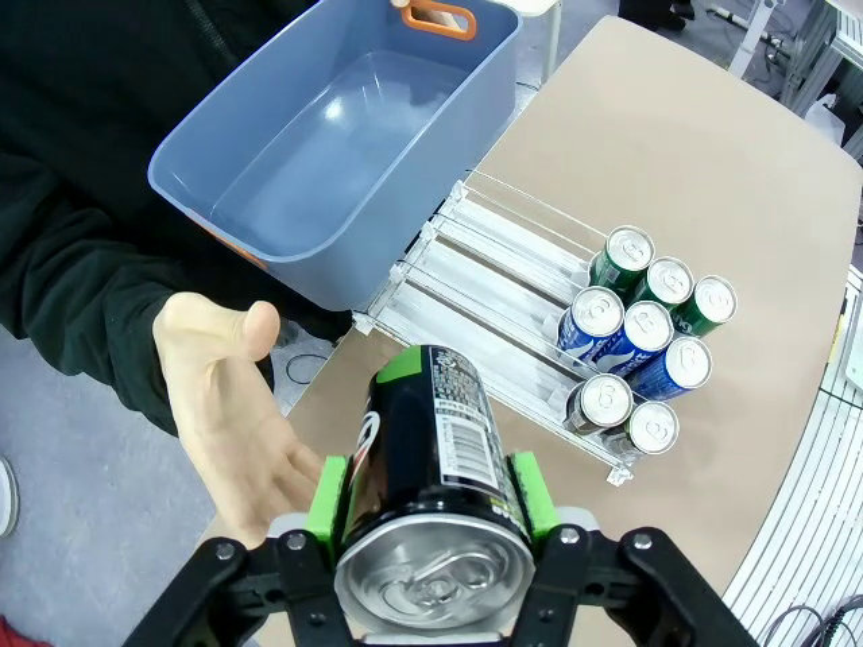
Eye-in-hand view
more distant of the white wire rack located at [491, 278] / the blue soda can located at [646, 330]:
the white wire rack
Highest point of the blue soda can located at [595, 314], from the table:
14.0 cm
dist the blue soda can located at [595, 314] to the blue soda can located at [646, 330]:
5.4 cm
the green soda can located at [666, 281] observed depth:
45.4 cm
